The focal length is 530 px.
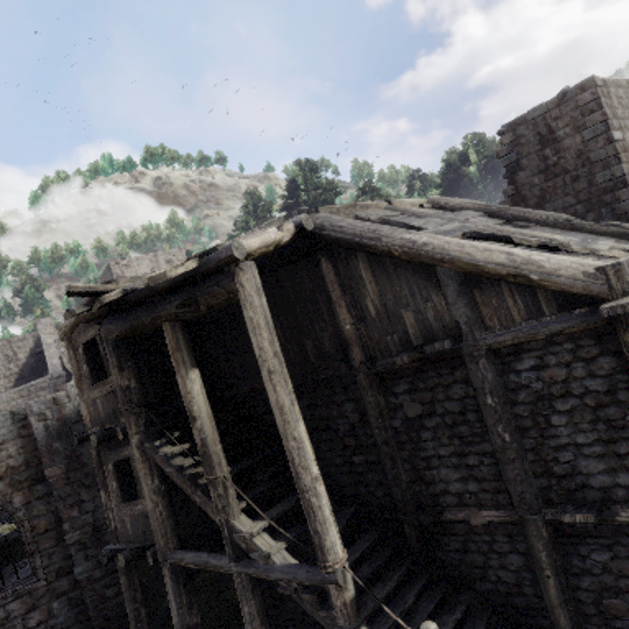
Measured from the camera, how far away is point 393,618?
343 inches

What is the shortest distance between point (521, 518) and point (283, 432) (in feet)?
13.4

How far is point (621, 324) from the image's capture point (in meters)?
7.10

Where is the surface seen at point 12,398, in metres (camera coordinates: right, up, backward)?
(-18.60, -5.12, -33.52)

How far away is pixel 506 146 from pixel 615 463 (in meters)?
16.9

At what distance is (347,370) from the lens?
34.1 ft

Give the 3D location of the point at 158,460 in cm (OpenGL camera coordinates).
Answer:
(-325, -305, -1129)

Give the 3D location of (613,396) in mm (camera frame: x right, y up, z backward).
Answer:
(4332, -1181, -7469)

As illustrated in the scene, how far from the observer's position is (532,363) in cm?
813

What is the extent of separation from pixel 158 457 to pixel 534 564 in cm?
730

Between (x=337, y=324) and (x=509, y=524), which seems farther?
(x=337, y=324)

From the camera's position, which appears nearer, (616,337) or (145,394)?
(616,337)

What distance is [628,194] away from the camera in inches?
715

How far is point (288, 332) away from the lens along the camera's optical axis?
11275mm

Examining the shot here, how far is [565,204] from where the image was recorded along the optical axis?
791 inches

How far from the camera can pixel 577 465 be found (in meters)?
7.93

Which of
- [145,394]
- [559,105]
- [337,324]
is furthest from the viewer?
[559,105]

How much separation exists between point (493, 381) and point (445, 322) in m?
1.25

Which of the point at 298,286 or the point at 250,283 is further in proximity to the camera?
the point at 298,286

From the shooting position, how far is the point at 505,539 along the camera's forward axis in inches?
350

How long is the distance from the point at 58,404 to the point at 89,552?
4460 millimetres

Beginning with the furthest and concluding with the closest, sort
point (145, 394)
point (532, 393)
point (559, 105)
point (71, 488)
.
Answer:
point (559, 105) → point (71, 488) → point (145, 394) → point (532, 393)

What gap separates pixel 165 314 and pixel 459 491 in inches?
247
